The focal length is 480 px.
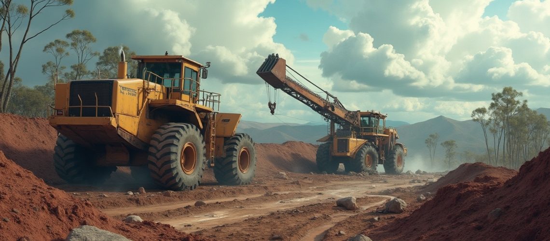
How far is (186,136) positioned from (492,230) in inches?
379

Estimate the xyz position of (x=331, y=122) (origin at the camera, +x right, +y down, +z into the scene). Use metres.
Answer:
(3.62, 0.11, 30.66)

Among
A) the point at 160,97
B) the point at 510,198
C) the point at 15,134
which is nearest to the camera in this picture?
the point at 510,198

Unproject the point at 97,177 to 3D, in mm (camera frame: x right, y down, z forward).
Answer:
(-6034, 1940, 16172)

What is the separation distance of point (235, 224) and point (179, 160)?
458cm

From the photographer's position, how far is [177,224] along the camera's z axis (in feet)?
31.8

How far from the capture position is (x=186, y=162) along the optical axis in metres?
15.1

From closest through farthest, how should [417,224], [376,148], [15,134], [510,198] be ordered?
[510,198] < [417,224] < [15,134] < [376,148]

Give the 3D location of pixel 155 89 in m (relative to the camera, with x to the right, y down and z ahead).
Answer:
(-3.73, -0.97, 14.82)

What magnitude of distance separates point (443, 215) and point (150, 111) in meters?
9.30

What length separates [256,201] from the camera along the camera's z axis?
1405 centimetres

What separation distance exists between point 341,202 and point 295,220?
2758 mm

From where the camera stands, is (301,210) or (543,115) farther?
(543,115)

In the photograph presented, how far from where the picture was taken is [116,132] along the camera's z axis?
42.7 ft

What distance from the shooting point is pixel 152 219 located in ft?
32.8

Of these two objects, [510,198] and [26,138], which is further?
[26,138]

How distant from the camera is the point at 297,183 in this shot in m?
20.0

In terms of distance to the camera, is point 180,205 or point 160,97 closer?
point 180,205

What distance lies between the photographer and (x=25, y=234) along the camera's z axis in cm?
554

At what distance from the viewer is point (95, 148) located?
14859 mm

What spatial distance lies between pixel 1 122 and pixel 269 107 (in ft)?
40.4

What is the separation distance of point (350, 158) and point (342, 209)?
1745 cm

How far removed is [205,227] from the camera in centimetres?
947
